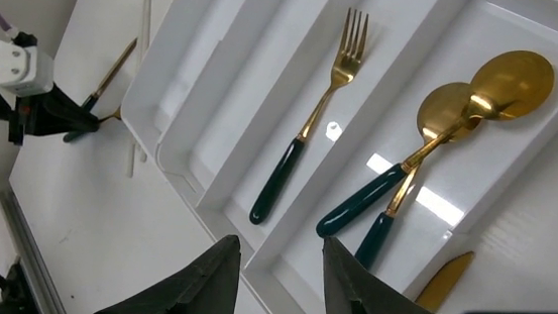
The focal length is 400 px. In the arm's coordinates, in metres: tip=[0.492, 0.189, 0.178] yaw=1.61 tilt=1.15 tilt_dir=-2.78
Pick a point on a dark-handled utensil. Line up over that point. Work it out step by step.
Dark-handled utensil: at (512, 85)
Spot straight below the gripper: (414, 254)
Offset right in the picture ≈ 0.070 m
Offset up in the picture ≈ 0.097 m
Picture right, in the arm's axes = (cos(yaw), sin(yaw)) = (cos(1.61), sin(1.61)) = (-0.039, 0.999)
Picture up, in the arm's axes = (-sin(yaw), cos(yaw)) = (-0.999, -0.039)
Move = offset right × picture right + offset up × picture up = 0.070 × (-0.039, 0.999) + 0.097 × (-0.999, -0.039) = (-0.100, 0.066) m
Goal = tip + move = (0.492, 0.189) + (-0.100, 0.066) = (0.392, 0.255) m
Distance to move = √((-0.100)² + 0.066²) = 0.120 m
Lined up before moving (within 0.02 m)? 0.120 ≥ 0.02, so no
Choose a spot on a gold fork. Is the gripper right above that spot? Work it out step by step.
Gold fork: at (348, 61)
Spot straight below the gripper: (414, 254)
Offset right in the picture ≈ -0.043 m
Offset up in the picture ≈ 0.153 m
Picture right, in the arm's axes = (cos(yaw), sin(yaw)) = (cos(1.61), sin(1.61)) = (-0.039, 0.999)
Picture up, in the arm's axes = (-sin(yaw), cos(yaw)) = (-0.999, -0.039)
Move = offset right × picture right + offset up × picture up = -0.043 × (-0.039, 0.999) + 0.153 × (-0.999, -0.039) = (-0.151, -0.049) m
Goal = tip + move = (0.492, 0.189) + (-0.151, -0.049) = (0.341, 0.140) m
Distance to move = √((-0.151)² + (-0.049)²) = 0.159 m
Lined up (within 0.02 m)? 0.159 ≥ 0.02, so no
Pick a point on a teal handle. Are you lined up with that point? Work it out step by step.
Teal handle: at (368, 251)
Spot straight below the gripper: (414, 254)
Offset right in the picture ≈ -0.028 m
Offset up in the picture ≈ 0.002 m
Picture right, in the arm's axes = (cos(yaw), sin(yaw)) = (cos(1.61), sin(1.61)) = (-0.039, 0.999)
Picture up, in the arm's axes = (-sin(yaw), cos(yaw)) = (-0.999, -0.039)
Move = offset right × picture right + offset up × picture up = -0.028 × (-0.039, 0.999) + 0.002 × (-0.999, -0.039) = (-0.001, -0.028) m
Goal = tip + move = (0.492, 0.189) + (-0.001, -0.028) = (0.491, 0.161) m
Distance to move = √((-0.001)² + (-0.028)²) = 0.028 m
Lined up (within 0.02 m)? 0.028 ≥ 0.02, so no
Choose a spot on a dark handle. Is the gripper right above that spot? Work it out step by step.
Dark handle: at (269, 194)
Spot straight below the gripper: (414, 254)
Offset right in the picture ≈ -0.119 m
Offset up in the picture ≈ 0.052 m
Picture right, in the arm's axes = (cos(yaw), sin(yaw)) = (cos(1.61), sin(1.61)) = (-0.039, 0.999)
Picture up, in the arm's axes = (-sin(yaw), cos(yaw)) = (-0.999, -0.039)
Move = offset right × picture right + offset up × picture up = -0.119 × (-0.039, 0.999) + 0.052 × (-0.999, -0.039) = (-0.047, -0.121) m
Goal = tip + move = (0.492, 0.189) + (-0.047, -0.121) = (0.445, 0.068) m
Distance to move = √((-0.047)² + (-0.121)²) = 0.130 m
Lined up (within 0.02 m)? 0.130 ≥ 0.02, so no
